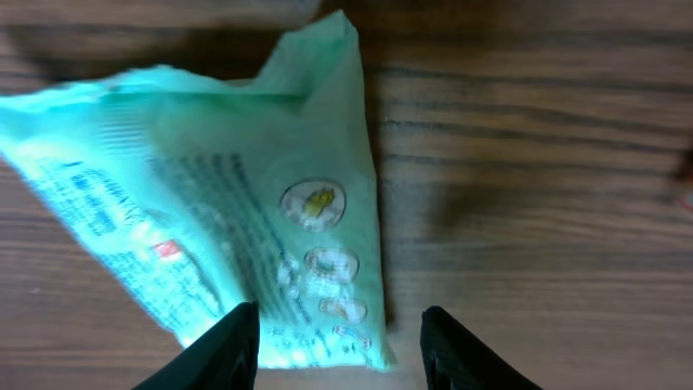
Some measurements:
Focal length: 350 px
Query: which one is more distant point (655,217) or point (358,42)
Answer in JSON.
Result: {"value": "point (655,217)"}
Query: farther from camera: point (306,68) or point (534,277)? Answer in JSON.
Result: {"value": "point (534,277)"}
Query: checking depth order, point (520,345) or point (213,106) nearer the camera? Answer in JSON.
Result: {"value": "point (213,106)"}
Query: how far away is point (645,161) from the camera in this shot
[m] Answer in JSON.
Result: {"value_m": 0.082}
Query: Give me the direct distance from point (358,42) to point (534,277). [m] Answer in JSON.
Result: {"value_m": 0.091}
